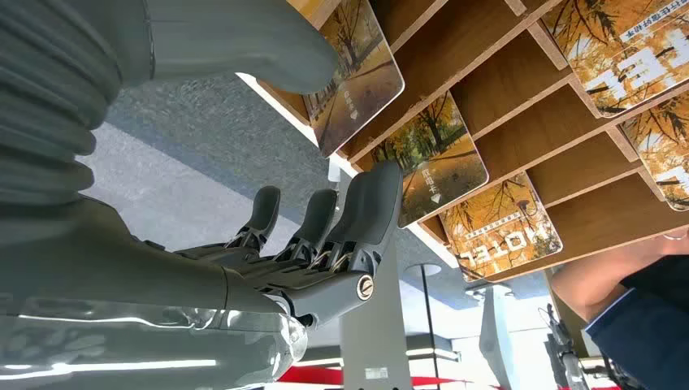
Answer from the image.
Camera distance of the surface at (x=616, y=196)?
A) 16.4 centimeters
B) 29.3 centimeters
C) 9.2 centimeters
A)

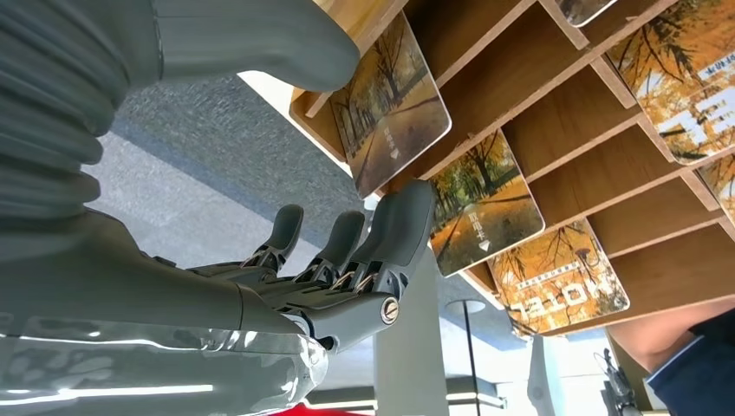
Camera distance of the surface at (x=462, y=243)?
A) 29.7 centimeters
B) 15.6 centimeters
B)

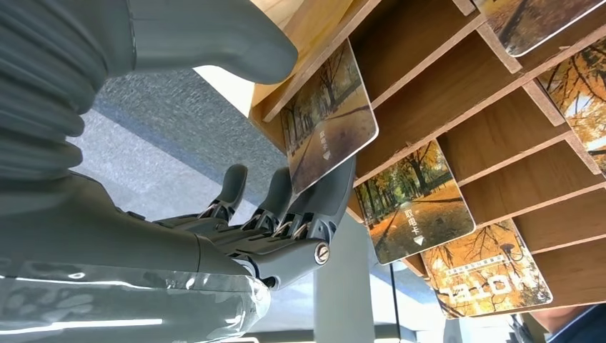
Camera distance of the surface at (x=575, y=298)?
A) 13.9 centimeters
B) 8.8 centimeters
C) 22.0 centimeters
A)

